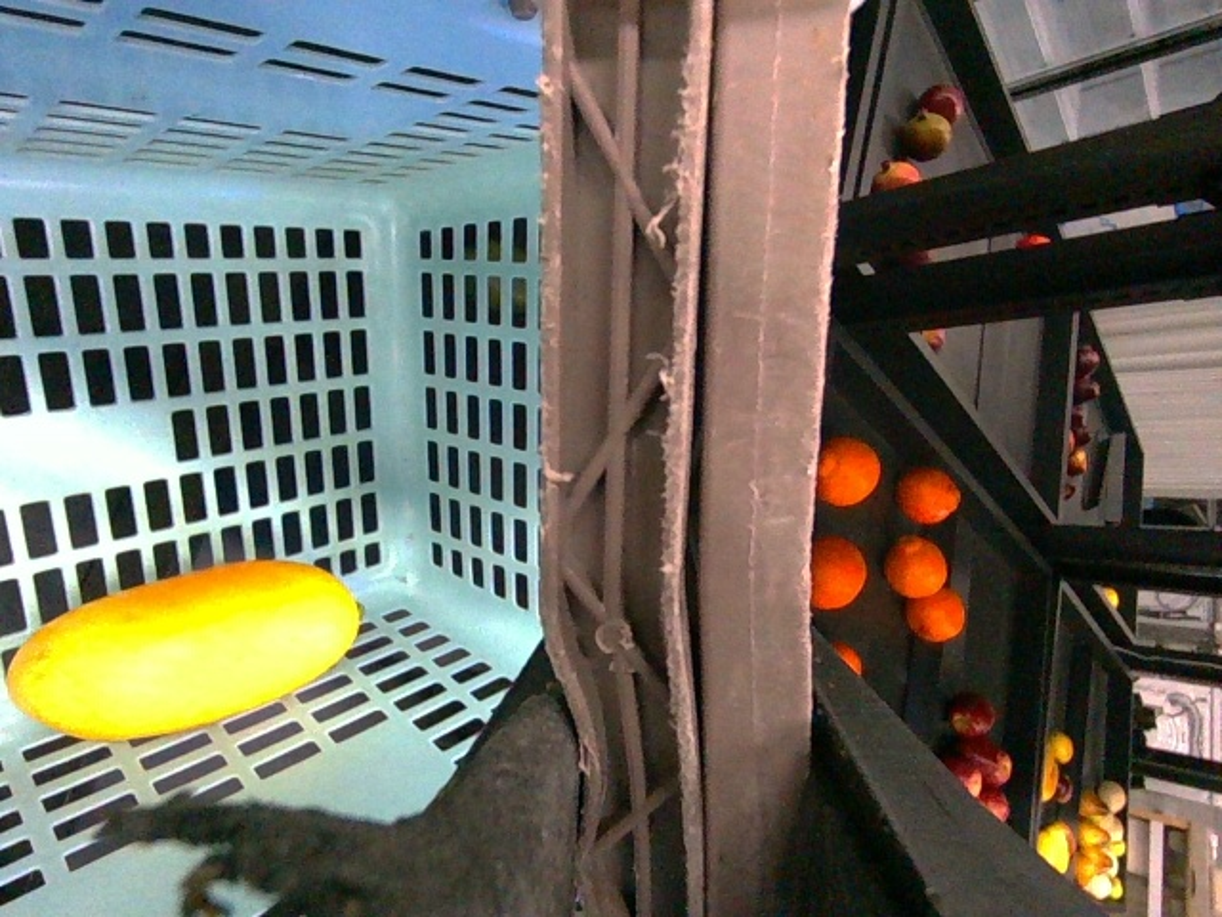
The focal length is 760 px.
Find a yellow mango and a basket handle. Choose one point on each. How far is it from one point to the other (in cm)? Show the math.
Yellow mango: at (182, 644), depth ≈ 27.8 cm
Basket handle: at (443, 138), depth ≈ 26.2 cm
Offset in the image plane ≈ 20.5 cm
Depth offset = 27.8 − 26.2 = 1.6 cm
Distance = √(offset in the image plane² + depth offset²) = √(20.5² + 1.6²) = 20.6 cm
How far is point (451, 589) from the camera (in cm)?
38.3
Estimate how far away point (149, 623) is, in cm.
27.6
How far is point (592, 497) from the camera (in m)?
0.080
